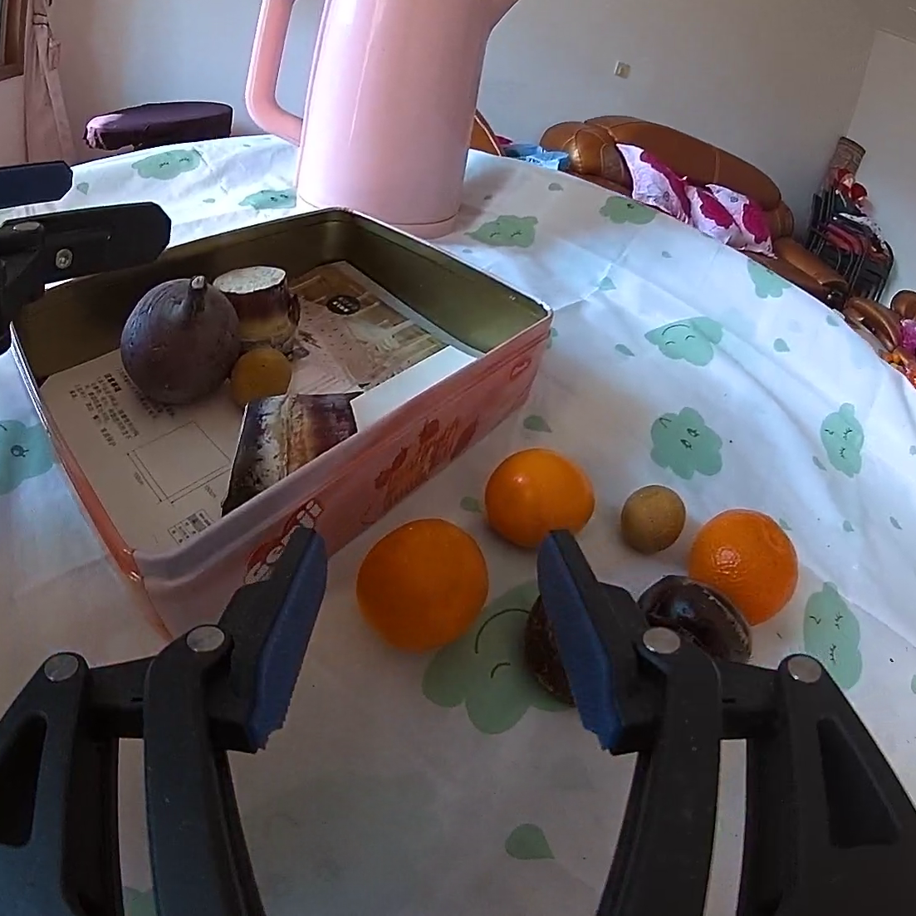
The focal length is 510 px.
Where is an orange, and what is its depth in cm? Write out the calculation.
Pixel: (424, 576)
Edge pixels: (379, 539), (468, 628)
Span in pixels = sqrt((468 - 379)^2 + (628 - 539)^2) = 126 px
True span: about 3.5 cm
Depth = focal length * true span / span in pixels = 510 * 3.5 / 126 = 14.2 cm
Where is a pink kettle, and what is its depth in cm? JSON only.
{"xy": [383, 130], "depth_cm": 32.6}
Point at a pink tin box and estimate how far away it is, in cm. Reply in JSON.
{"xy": [364, 475], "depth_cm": 15.0}
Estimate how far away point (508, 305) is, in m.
0.240
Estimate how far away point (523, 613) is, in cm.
15.6
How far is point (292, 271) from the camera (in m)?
0.284
